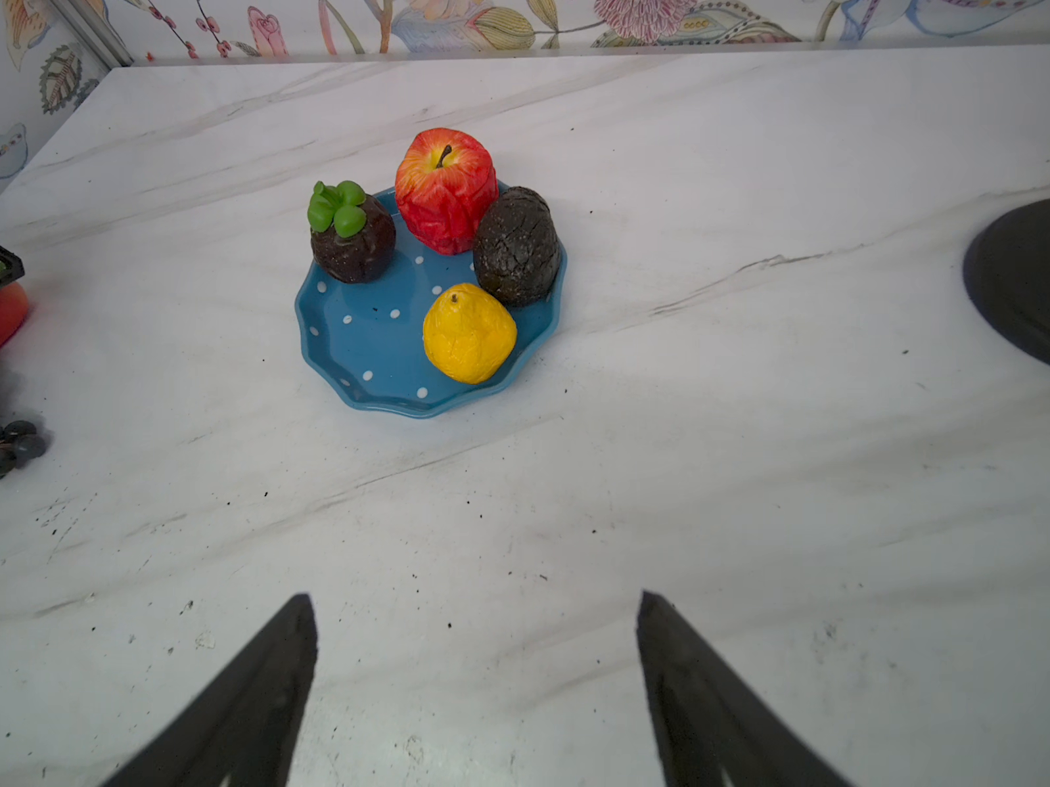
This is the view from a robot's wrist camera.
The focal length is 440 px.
When shrinking the frame from the left edge only, which survives the crop longest, the dark avocado near (x=518, y=243) or the green-topped dark fruit near (x=351, y=221)? Answer in JSON.
=> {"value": "the dark avocado"}
An arm moving in from the image's right side grabs the first object it reaches horizontally. Which is it, the green-topped dark fruit near (x=351, y=221) or the dark avocado near (x=518, y=243)? Answer in JSON.
=> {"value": "the dark avocado"}
